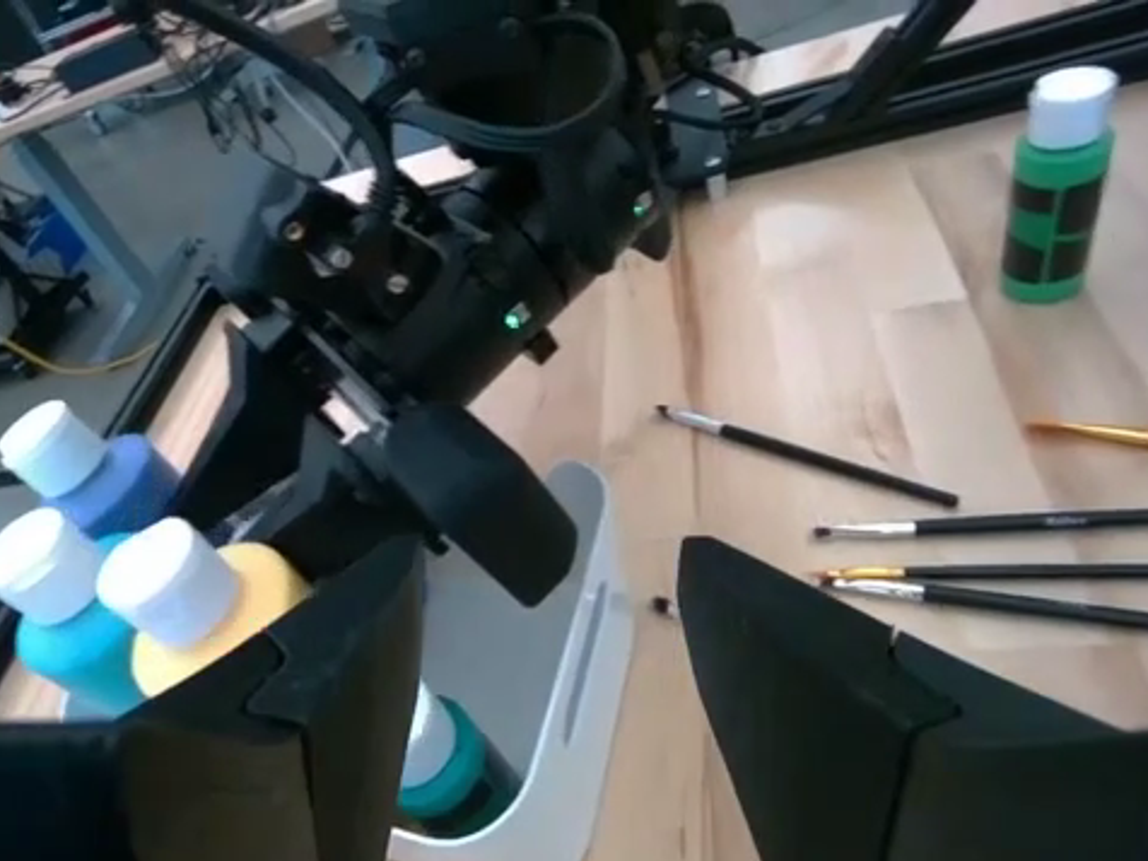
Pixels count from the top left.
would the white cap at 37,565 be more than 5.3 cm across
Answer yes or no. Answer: no
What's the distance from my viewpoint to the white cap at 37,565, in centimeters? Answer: 21.4 cm
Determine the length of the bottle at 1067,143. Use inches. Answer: 3.9 in
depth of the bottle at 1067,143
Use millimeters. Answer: 314 mm
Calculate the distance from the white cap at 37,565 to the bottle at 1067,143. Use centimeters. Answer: 40.4 cm
